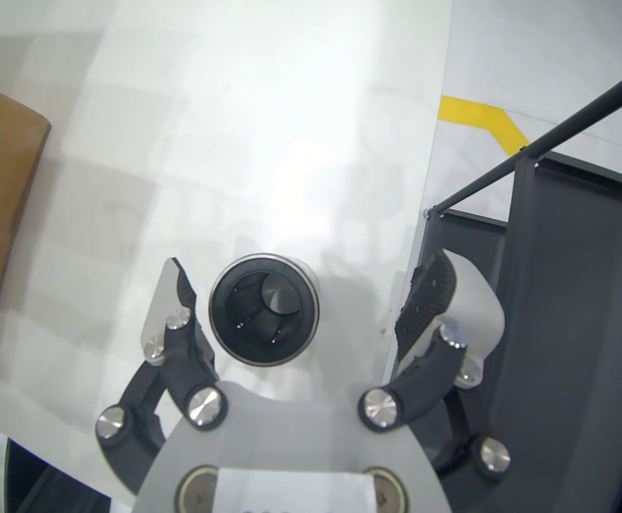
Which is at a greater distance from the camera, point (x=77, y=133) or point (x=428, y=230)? point (x=428, y=230)
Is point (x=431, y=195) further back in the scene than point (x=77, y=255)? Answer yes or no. yes
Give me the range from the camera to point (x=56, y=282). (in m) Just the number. 0.191
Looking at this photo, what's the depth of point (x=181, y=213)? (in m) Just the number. 0.182
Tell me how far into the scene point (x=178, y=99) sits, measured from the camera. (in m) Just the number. 0.188
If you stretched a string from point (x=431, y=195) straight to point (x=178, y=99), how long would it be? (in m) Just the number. 0.846
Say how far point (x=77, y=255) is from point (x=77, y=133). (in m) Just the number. 0.110
